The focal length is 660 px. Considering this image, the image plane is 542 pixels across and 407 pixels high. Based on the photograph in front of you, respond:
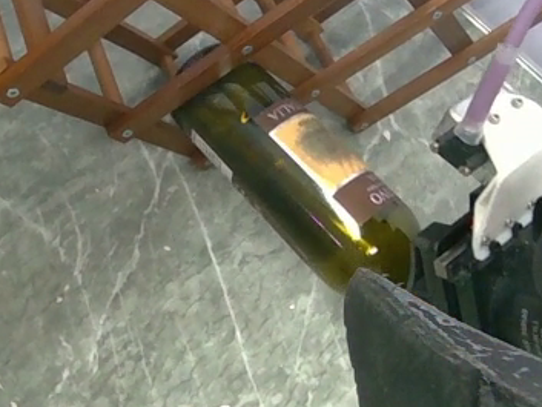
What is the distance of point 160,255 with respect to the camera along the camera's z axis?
518 millimetres

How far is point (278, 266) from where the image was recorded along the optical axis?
1.780 ft

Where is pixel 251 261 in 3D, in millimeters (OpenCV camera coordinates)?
(-18, 47, 538)

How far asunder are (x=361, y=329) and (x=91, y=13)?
27.1cm

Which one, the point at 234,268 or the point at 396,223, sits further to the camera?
the point at 234,268

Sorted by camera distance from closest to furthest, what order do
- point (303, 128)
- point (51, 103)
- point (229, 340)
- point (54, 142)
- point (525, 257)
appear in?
point (525, 257) → point (51, 103) → point (303, 128) → point (229, 340) → point (54, 142)

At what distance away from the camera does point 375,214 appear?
42.8 centimetres

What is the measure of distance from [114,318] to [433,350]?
0.42 meters

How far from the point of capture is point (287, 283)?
538 millimetres

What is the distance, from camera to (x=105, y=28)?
0.36 m

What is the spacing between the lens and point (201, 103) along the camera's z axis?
18.30 inches

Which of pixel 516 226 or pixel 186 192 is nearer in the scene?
pixel 516 226

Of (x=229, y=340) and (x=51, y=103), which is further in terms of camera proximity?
(x=229, y=340)

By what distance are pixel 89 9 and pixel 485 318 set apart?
26.2 centimetres

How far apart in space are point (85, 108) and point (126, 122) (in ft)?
0.11

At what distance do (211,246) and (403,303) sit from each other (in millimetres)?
420

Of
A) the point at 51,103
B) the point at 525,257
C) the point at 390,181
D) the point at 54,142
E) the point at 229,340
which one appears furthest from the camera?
the point at 390,181

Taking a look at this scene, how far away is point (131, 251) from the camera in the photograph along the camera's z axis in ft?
1.69

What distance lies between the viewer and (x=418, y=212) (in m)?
0.60

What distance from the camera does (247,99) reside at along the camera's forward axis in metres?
0.46

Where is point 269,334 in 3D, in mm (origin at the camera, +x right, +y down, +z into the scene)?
(-3, 100, 513)

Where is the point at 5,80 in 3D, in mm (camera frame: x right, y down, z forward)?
(-155, -72, 368)

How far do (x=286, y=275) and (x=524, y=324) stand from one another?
0.23m
